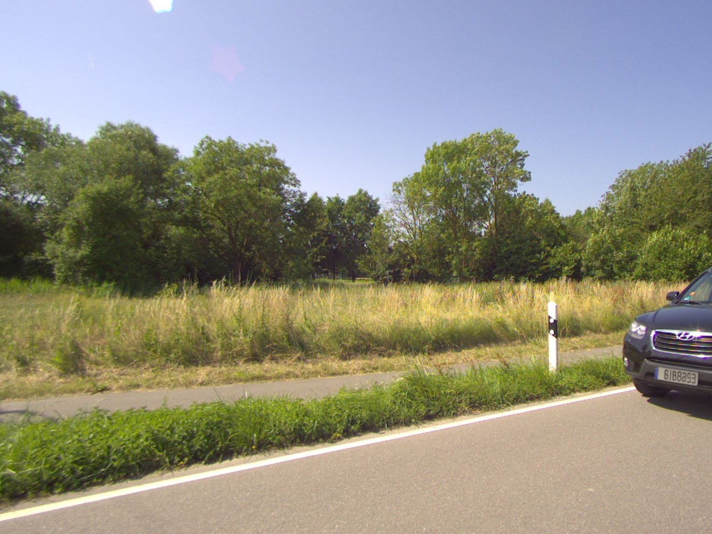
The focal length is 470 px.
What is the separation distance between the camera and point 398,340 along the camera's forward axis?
1035 cm

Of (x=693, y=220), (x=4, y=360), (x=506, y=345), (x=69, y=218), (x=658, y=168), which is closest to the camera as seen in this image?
(x=4, y=360)

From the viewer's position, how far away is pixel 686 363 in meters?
5.60

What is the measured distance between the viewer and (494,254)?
47601mm

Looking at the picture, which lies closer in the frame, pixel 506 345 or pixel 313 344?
pixel 313 344

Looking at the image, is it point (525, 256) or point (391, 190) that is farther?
point (391, 190)

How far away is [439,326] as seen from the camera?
1077cm

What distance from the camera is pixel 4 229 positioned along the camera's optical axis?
112 feet

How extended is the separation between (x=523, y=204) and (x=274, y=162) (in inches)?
953

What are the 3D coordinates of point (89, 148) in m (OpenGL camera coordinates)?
(-18.75, 8.01, -34.38)

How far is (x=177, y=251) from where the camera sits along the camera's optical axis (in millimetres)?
39608

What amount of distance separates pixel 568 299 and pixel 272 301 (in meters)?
8.56

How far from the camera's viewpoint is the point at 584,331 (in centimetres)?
1240

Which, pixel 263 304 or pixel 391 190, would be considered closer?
pixel 263 304

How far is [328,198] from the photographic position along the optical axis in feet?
250

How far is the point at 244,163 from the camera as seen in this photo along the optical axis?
43.5 m

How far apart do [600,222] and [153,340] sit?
166 ft

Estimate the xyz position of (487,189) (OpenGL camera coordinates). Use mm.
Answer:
(15673, 8896, -55290)

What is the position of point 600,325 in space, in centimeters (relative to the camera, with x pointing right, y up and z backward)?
(709, -162, -1326)

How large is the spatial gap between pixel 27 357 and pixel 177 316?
2.53 metres

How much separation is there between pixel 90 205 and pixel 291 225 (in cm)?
1999

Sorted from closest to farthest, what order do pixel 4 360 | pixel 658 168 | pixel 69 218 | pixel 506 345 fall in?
pixel 4 360 → pixel 506 345 → pixel 69 218 → pixel 658 168

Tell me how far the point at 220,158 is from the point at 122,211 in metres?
11.4
